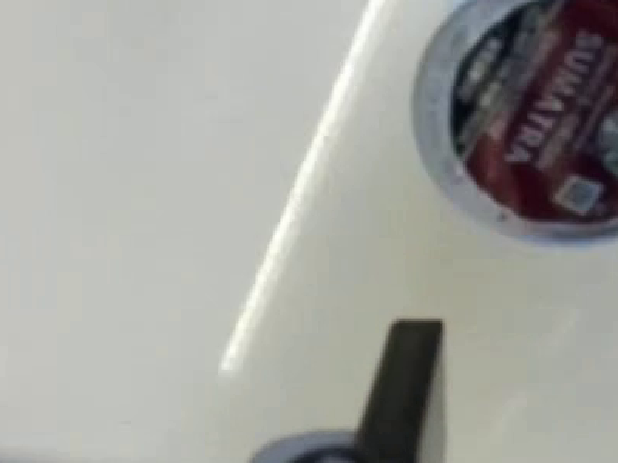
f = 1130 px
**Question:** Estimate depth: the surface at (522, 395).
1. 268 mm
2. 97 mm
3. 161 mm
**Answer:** 1. 268 mm

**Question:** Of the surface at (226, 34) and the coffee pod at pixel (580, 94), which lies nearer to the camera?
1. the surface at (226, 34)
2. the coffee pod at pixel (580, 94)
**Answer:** 2. the coffee pod at pixel (580, 94)

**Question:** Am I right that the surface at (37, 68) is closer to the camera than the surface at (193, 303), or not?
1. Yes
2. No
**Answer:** 1. Yes

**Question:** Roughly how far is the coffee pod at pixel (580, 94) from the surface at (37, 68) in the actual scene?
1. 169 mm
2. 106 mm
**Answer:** 2. 106 mm

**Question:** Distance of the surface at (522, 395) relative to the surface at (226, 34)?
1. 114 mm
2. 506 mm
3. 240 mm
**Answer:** 1. 114 mm

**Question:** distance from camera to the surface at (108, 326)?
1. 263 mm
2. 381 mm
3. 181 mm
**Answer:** 1. 263 mm

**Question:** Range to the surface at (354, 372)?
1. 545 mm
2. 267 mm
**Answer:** 2. 267 mm

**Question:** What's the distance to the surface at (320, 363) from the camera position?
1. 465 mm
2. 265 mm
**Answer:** 2. 265 mm

